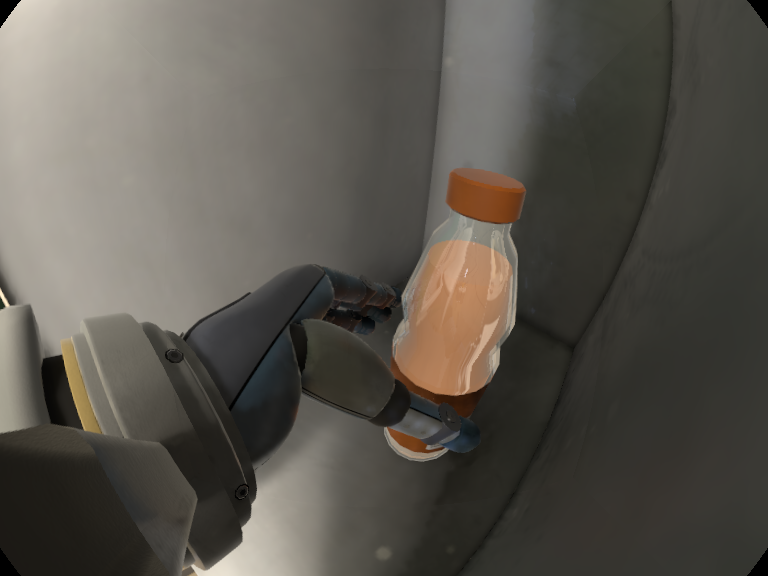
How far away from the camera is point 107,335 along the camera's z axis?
1.28 inches

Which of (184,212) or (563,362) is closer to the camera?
(184,212)

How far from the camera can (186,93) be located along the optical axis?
0.109m

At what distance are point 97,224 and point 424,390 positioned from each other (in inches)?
8.37

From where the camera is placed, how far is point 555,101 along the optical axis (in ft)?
0.661

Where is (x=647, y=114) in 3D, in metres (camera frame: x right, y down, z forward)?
(0.248, -0.163, 0.140)

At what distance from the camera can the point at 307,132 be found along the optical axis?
0.190m

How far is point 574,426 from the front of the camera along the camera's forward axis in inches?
5.78

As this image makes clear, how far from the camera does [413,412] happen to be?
9.3 cm

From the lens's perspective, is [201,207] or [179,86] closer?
[179,86]

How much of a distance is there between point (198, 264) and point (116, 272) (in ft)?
0.206

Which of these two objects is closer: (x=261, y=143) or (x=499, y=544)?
(x=499, y=544)

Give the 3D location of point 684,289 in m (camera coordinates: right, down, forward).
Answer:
(0.138, 0.001, 0.074)

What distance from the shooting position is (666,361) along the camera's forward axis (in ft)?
0.233

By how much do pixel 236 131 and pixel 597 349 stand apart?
331mm

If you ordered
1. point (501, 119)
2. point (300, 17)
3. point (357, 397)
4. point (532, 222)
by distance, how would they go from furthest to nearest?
point (532, 222)
point (501, 119)
point (300, 17)
point (357, 397)

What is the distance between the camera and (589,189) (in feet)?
0.725

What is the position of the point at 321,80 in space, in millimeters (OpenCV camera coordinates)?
(-49, -163, 173)

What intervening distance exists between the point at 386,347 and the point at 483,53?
0.354 metres

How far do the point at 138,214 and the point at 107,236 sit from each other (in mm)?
25

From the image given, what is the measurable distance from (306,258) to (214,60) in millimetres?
185

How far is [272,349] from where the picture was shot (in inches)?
2.59

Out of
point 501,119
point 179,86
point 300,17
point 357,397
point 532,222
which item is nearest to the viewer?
point 357,397
